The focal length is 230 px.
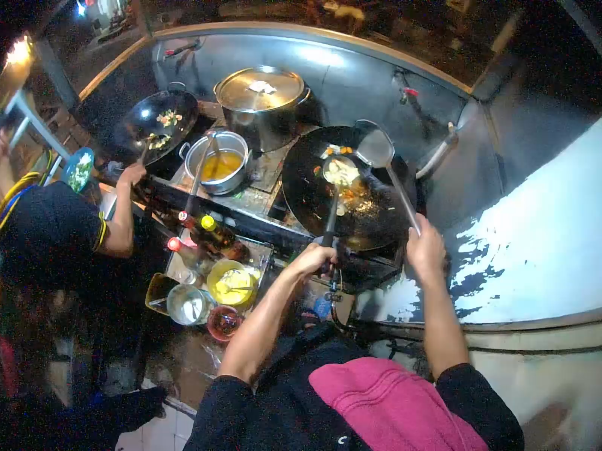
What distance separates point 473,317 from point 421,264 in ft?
0.570

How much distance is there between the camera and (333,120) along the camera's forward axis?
3.042 ft

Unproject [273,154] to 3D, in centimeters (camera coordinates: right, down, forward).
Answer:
(-11.2, -28.3, 88.9)

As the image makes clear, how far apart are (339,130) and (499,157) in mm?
639

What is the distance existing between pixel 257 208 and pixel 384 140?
0.472 m

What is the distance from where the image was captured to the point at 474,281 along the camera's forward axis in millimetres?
381

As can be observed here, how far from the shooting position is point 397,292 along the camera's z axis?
2.527 ft

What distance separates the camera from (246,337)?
36.1cm

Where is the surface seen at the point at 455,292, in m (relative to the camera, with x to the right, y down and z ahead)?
(0.361, 0.157, 0.440)

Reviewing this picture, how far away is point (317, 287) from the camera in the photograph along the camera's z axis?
1.446m

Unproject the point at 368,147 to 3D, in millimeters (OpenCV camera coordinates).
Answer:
(215, -256, 702)

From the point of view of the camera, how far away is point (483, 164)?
570 mm

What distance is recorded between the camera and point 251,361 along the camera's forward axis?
1.138 ft

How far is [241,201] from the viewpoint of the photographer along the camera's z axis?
0.797m

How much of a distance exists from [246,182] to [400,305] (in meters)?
0.705

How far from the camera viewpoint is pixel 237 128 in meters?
0.806
